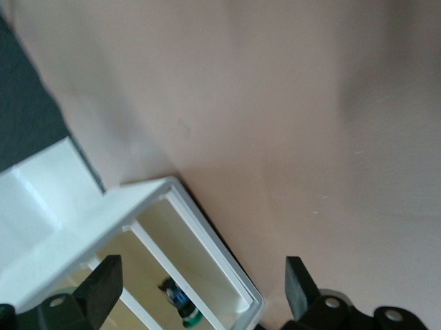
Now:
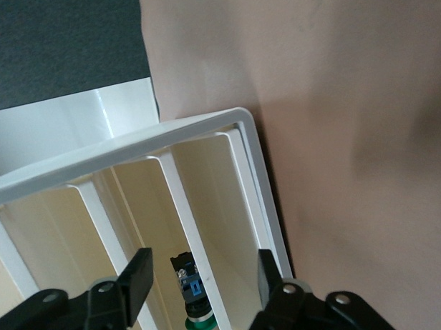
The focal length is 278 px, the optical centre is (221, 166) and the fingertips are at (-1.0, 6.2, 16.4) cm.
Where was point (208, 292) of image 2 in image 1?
[190, 296]
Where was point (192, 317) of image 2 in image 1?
[185, 317]
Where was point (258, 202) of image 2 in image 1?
[204, 234]
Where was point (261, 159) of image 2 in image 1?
[195, 206]
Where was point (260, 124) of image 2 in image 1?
[185, 183]
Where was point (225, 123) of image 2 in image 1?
[163, 189]
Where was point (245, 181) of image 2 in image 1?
[189, 222]
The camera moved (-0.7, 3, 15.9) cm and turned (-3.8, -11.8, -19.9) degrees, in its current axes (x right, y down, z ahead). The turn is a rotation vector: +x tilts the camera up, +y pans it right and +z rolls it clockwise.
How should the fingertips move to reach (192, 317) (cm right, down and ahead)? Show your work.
Same point in image 1: (185, 317)
Lens distortion: small
With the camera's turn undone = (185, 317) rotated by (3.8, 11.8, 19.9) degrees = (198, 281)
Shift in y = 281 − 317 = -36 px
Pixels from centre = 281 − 166 = 115 px
Depth = (focal length × move down − pixels from centre × move ahead) / shift = (278 × 3 − 115 × 15.9) / (-36) = (834 − 1828.5) / (-36) = -994.5 / (-36) = 27.6 cm
Right of the camera ≈ -2.9 cm
Down from the camera ≈ 15.1 cm
From the fingertips = (right, down, depth) − fingertips = (-2.9, 15.1, 27.6) − (-1.0, 6.2, 16.4) = (-1.9, 8.9, 11.2) cm
Would closing now pinch that exact spot? no
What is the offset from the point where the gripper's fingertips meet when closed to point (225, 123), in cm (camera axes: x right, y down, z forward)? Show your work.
Same point in image 1: (163, 189)
Lens distortion: small
With the camera's turn undone = (163, 189) rotated by (3.8, 11.8, 19.9) degrees = (219, 160)
Shift in y = 160 − 123 = 37 px
Pixels from centre = 160 − 166 = -6 px
Depth = (focal length × move down − pixels from centre × move ahead) / shift = (278 × 3 − (-6) × 15.9) / 37 = (834 − (-95.4)) / 37 = 929.4 / 37 = 25.1 cm
Right of the camera = (x − centre x) × depth / focal length = (225 − 221) × 25.1 / 278 = 0.4 cm
Down from the camera = (y − centre y) × depth / focal length = (123 − 166) × 25.1 / 278 = -3.9 cm
From the fingertips = (right, down, depth) − fingertips = (0.4, -3.9, 25.1) − (-1.0, 6.2, 16.4) = (1.4, -10.1, 8.7) cm
Would closing now pinch that exact spot? no
